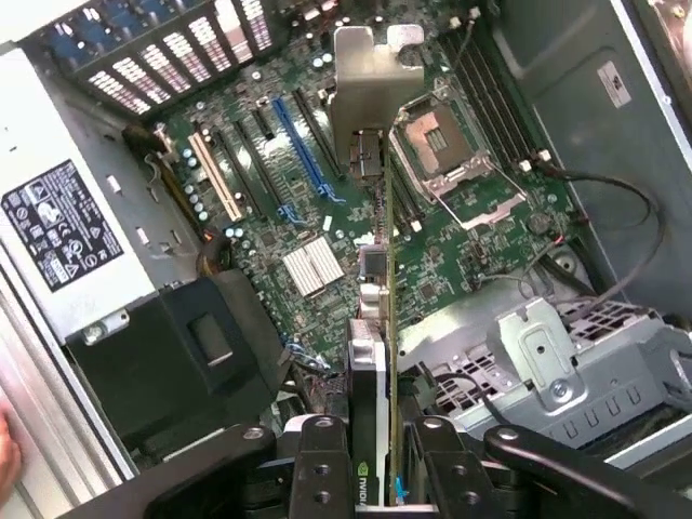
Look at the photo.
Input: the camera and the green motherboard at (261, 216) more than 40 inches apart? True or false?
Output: false
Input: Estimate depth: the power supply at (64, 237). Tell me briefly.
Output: About 9.9 inches.
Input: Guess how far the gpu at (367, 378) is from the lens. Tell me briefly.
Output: 5.1 inches, roughly.
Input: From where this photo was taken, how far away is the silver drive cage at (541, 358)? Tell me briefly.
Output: The silver drive cage at (541, 358) sits about 13.0 inches away.
